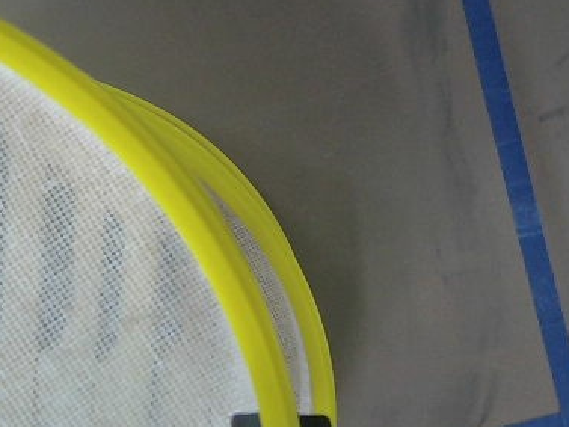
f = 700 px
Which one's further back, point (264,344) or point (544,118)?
point (544,118)

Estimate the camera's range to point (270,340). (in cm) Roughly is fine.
14

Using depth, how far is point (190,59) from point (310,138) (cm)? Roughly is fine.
5

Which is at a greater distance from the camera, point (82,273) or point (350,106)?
point (350,106)

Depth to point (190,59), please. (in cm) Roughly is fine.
26

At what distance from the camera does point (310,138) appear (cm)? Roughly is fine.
27

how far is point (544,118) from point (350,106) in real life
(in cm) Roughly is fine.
7

